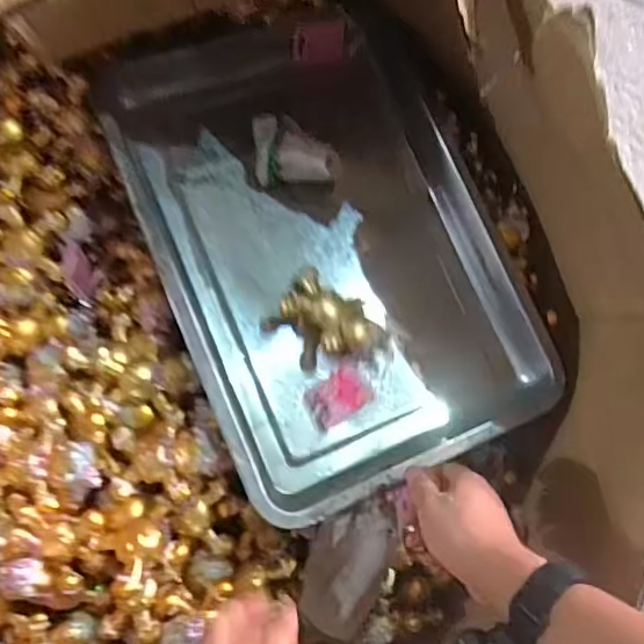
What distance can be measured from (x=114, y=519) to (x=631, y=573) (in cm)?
44.1

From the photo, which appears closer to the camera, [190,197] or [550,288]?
[190,197]

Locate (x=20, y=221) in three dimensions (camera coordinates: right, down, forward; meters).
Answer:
(-0.311, -0.104, 0.673)

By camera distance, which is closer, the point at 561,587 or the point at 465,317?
the point at 561,587

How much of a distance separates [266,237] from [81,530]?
337 millimetres

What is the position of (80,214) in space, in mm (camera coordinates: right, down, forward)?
(-261, -117, 706)

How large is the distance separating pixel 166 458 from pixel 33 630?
0.204m

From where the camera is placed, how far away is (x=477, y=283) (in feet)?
2.356

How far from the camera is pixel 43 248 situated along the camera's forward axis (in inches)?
26.79

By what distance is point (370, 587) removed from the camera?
0.663 metres

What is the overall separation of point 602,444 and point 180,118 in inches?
20.83

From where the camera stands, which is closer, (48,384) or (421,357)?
(48,384)

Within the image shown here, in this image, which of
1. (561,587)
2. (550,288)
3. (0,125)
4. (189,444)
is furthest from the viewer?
(550,288)

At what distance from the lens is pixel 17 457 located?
2.019 ft

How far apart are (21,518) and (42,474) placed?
0.041m

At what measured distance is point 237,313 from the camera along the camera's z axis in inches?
25.81

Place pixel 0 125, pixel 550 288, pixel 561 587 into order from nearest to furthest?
1. pixel 561 587
2. pixel 0 125
3. pixel 550 288

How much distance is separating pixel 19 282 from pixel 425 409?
43.4 cm

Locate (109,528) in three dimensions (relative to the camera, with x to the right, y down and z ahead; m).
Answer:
(-0.198, 0.193, 0.611)

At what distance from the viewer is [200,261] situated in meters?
0.660

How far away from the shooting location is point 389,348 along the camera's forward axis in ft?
2.217

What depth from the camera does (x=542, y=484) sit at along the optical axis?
684 mm

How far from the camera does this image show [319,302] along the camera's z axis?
0.646 m
